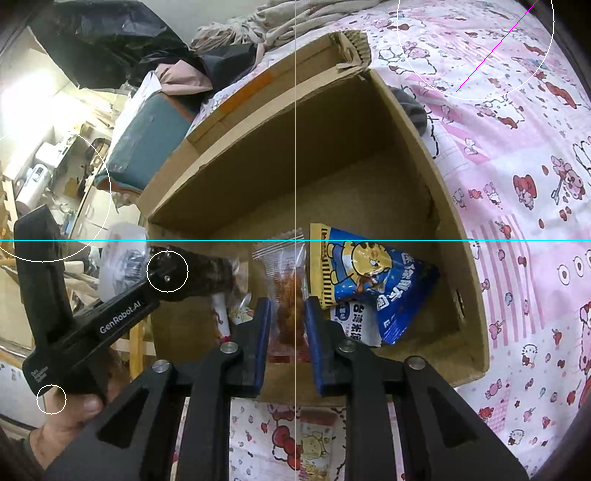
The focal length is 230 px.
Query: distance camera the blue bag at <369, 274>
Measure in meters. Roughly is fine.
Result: 0.15 metres.
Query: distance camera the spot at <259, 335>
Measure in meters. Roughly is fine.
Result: 0.09 metres.
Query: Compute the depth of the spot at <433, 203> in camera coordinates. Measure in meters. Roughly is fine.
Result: 0.13 metres.
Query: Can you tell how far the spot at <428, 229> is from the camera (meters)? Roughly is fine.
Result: 0.17 metres.
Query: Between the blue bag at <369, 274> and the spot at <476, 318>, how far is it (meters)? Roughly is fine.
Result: 0.09 metres.
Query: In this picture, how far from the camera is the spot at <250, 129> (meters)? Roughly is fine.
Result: 0.15 metres.
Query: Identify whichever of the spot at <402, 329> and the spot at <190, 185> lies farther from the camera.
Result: The spot at <190, 185>.
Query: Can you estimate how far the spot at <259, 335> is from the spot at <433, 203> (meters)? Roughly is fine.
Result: 0.13 metres.
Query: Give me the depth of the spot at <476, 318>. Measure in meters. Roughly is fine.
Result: 0.07 metres.
